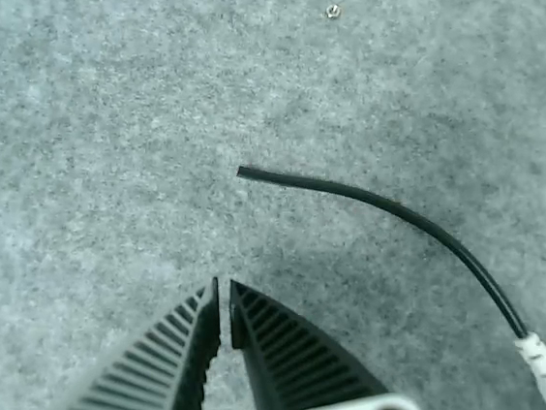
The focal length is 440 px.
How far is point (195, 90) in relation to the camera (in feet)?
0.546

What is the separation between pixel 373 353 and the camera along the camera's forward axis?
0.538 ft

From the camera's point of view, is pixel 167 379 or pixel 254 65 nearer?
pixel 167 379

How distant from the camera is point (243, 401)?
15.7cm

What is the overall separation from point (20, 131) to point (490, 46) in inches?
7.28

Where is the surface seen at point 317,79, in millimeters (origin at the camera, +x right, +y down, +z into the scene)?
(17, -49, 172)

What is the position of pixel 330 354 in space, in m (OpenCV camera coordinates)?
(0.012, 0.032, 0.094)

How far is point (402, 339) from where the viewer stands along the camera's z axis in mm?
165

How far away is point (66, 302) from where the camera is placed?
0.155m

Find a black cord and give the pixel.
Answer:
(249, 173)

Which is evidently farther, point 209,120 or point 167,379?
point 209,120

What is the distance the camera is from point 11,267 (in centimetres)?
15.5

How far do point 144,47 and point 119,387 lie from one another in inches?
5.01

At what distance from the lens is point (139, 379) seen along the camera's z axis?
0.085m

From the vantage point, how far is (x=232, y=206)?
6.45 inches

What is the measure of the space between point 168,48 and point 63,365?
12.2 centimetres

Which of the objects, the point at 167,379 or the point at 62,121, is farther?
the point at 62,121

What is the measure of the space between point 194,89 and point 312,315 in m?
0.096
